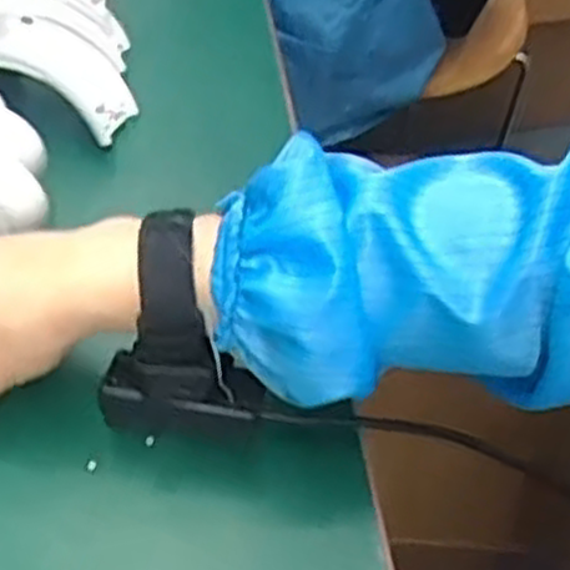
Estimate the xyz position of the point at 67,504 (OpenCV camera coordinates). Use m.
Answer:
(-0.098, 0.098, 0.405)

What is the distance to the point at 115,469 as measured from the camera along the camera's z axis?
0.418 metres

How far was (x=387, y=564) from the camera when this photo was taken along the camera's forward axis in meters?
0.395

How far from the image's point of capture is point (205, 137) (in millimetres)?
595

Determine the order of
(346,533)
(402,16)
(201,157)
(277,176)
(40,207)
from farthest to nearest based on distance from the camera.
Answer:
(402,16) > (201,157) > (40,207) > (346,533) > (277,176)

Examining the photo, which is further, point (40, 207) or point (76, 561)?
point (40, 207)

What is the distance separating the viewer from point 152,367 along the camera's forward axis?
1.252ft

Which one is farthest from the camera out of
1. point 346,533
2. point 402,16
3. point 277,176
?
point 402,16

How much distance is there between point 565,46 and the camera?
171.7 cm

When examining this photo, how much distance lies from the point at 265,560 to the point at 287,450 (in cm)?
5.7

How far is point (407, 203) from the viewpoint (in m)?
0.365

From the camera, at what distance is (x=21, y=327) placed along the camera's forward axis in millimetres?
377

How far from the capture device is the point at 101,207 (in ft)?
1.739

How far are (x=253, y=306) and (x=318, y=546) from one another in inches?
4.51

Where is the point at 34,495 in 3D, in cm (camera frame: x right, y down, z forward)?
(-11.3, 9.5, 40.6)

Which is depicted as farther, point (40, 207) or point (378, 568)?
point (40, 207)

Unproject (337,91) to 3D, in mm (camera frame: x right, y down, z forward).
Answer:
(53, -204, 1056)

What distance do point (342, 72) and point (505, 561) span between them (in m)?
0.553

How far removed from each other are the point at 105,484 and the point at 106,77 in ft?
0.855

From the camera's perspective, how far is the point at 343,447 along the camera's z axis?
435mm

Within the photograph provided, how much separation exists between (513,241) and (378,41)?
2.381 ft

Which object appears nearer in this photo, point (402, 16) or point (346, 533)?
point (346, 533)

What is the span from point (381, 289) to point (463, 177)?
0.054 metres
